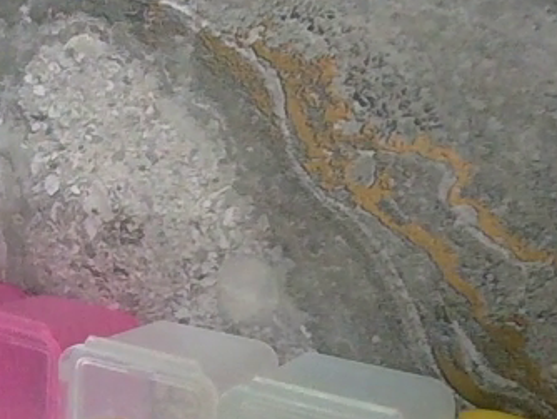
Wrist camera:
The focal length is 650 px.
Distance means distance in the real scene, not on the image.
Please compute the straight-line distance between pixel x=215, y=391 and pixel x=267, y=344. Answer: I'd say 2.1 centimetres.
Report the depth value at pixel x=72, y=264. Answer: The camera is 12.9 centimetres from pixel x=72, y=264.
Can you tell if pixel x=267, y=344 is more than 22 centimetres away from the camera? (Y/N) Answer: N
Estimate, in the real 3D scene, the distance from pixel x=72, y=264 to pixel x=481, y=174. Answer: Just about 8.0 centimetres.
